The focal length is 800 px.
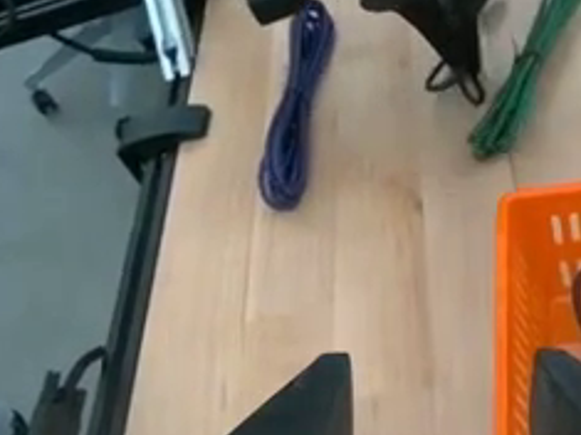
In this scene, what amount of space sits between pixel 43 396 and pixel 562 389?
0.313 m

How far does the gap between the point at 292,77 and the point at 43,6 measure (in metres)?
0.295

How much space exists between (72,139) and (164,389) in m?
1.882

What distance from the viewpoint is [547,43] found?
0.431m

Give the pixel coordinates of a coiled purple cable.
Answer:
[297,109]

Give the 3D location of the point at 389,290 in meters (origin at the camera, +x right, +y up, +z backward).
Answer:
(0.047, -0.035, -0.374)

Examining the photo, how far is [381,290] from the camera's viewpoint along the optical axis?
1.234 feet

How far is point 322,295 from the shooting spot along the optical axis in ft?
1.272

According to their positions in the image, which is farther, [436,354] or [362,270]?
[362,270]

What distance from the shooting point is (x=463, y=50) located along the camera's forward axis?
422 mm

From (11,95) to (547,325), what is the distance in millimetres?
2377

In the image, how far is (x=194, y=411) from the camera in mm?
372

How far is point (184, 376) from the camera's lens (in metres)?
0.388

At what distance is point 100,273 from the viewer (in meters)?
1.782

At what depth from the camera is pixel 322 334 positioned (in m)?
0.372

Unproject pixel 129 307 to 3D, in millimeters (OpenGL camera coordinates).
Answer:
(-84, -48, -435)

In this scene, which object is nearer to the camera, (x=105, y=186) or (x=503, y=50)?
(x=503, y=50)

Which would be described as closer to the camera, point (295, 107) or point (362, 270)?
point (362, 270)
